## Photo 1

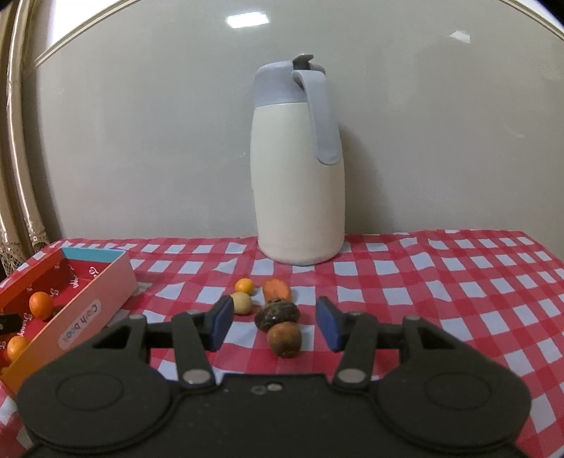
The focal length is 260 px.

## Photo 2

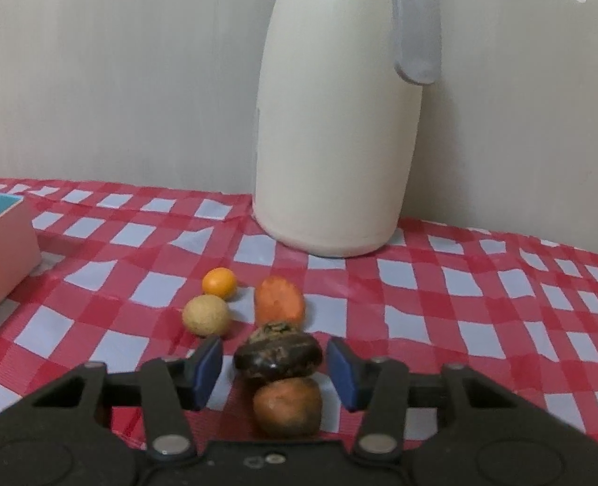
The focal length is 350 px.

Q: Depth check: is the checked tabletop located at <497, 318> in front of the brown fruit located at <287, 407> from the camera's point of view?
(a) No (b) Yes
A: a
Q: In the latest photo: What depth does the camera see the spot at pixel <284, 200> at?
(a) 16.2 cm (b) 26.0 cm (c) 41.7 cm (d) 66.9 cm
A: b
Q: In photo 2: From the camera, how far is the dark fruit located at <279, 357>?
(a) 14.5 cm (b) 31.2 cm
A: a
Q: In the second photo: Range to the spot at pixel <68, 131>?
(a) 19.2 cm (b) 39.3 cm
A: b
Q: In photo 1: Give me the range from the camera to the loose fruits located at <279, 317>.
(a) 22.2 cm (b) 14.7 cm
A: a
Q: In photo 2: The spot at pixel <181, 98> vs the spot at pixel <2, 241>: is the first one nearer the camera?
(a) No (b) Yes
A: a
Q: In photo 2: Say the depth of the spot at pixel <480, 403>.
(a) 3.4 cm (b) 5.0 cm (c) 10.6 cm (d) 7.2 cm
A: d
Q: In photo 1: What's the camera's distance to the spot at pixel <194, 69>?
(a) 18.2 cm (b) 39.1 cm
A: b
